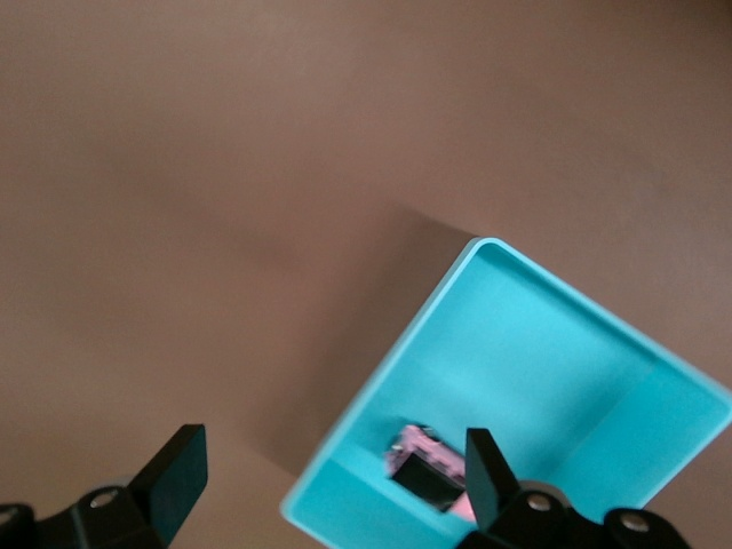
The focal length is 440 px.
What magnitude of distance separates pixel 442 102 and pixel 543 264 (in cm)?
18.2

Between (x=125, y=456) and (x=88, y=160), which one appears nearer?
(x=88, y=160)

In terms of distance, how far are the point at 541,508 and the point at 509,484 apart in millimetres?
14

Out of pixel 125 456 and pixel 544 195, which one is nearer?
pixel 544 195

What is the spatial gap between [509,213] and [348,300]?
18.1 cm

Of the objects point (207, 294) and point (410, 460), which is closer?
point (410, 460)

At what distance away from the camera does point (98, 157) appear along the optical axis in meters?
0.46

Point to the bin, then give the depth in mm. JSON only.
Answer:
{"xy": [549, 355], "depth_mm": 443}

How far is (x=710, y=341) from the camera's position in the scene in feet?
1.37

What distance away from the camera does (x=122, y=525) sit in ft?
0.32

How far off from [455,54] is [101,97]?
1.175 feet

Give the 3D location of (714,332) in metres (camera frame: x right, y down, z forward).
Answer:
(0.328, 0.053, 0.416)

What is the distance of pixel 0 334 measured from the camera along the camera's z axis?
20.69 inches

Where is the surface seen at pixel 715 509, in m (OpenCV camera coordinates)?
(0.354, 0.239, 0.450)

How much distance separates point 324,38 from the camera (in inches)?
16.17

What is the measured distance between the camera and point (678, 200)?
399 millimetres

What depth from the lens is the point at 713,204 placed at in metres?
0.40

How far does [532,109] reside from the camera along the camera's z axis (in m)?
0.40
